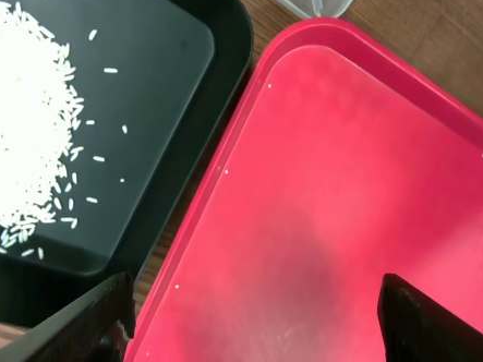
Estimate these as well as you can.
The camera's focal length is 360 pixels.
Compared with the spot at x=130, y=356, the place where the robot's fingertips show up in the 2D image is higher.
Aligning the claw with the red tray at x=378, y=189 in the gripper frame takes 9.1 cm right and 6.1 cm down.
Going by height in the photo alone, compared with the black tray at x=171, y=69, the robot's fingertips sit lower.
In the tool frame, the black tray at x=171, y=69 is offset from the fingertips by 4.8 cm left, 3.4 cm up and 13.1 cm forward.
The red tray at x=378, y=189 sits 19.6 cm from the gripper's fingertips.
